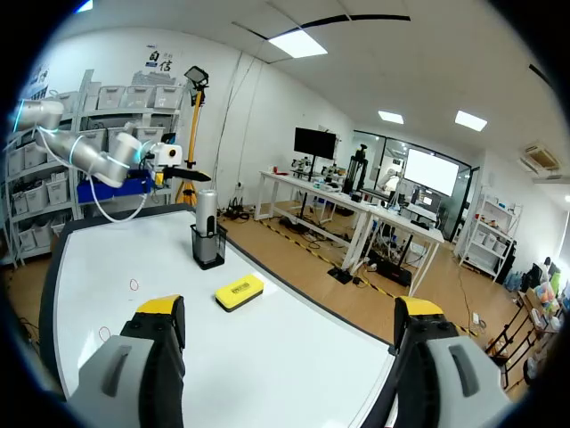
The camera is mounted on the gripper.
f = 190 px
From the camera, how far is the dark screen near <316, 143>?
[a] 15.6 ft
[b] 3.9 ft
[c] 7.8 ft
[c]
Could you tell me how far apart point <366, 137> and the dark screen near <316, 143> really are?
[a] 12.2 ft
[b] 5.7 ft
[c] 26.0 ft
[a]
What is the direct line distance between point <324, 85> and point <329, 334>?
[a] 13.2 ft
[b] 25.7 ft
[a]
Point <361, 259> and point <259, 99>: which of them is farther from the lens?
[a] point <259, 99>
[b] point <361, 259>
[a]
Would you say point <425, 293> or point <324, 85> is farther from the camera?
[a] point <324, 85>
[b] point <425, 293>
[a]
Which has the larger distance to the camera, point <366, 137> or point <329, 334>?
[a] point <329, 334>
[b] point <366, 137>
[b]
